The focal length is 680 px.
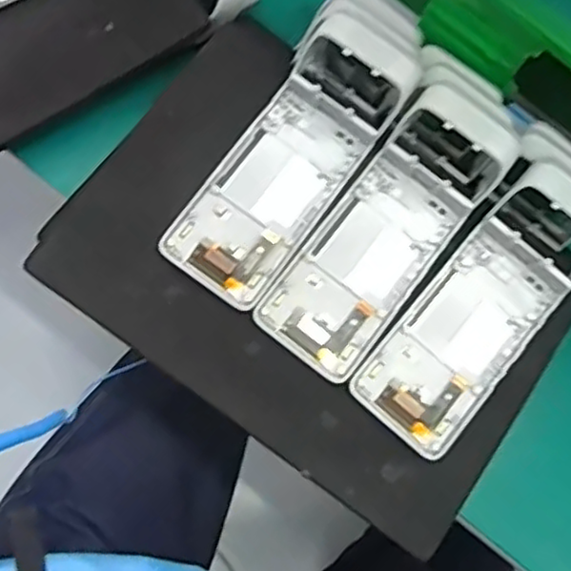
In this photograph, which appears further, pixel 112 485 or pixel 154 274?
pixel 112 485

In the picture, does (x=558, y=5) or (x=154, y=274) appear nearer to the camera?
(x=154, y=274)

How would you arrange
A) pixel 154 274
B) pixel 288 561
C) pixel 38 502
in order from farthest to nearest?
pixel 288 561 → pixel 38 502 → pixel 154 274

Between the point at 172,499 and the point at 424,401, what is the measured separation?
295 mm

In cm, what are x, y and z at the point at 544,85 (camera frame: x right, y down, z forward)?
(23.3, -18.0, 62.4)

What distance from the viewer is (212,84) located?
507 mm

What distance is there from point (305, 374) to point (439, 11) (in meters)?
0.314

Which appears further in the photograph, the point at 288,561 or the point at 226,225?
the point at 288,561

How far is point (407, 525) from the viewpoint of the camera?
465 mm

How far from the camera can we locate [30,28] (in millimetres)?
516

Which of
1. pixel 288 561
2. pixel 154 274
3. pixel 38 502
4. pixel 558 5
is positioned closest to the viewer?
pixel 154 274

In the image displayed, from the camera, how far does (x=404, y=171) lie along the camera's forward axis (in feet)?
1.681

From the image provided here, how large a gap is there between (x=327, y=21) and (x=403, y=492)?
0.334 meters

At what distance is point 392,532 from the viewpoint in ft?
1.520

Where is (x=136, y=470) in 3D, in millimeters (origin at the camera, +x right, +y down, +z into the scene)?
(-141, 176, 635)

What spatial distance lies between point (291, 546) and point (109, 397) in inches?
23.48

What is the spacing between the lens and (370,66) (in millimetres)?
486

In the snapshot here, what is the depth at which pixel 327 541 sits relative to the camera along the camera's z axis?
1094 mm

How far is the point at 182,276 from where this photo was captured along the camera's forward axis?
1.554ft

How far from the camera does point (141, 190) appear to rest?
1.579 ft

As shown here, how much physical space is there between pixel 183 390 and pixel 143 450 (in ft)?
0.222

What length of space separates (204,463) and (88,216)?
301 mm

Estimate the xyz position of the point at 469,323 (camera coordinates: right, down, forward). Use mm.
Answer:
(134, 28, 499)
